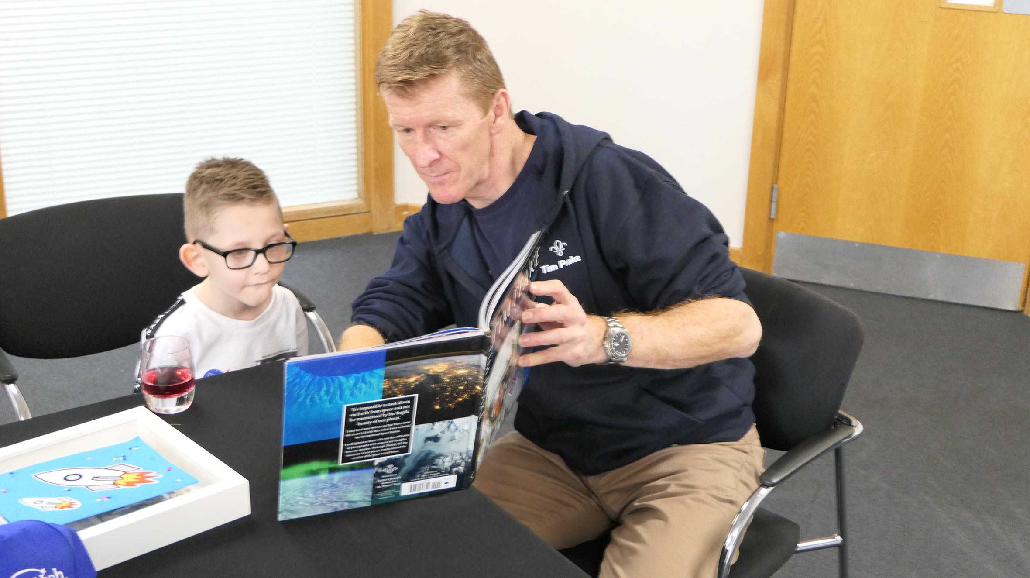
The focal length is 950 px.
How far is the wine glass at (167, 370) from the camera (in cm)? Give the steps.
Endpoints: (166, 335), (166, 414)
Real size ≈ 11.2 cm
Size in the image = 414 - 335 = 79 px
Distance = focal length * real size / size in the image = 950 * 11.2 / 79 = 134.7 cm
